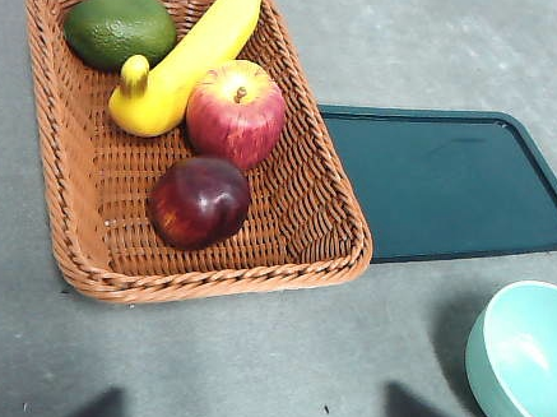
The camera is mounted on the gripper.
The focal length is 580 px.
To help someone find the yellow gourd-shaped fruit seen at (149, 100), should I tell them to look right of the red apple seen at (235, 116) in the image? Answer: no
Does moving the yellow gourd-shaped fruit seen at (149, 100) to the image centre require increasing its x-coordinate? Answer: yes
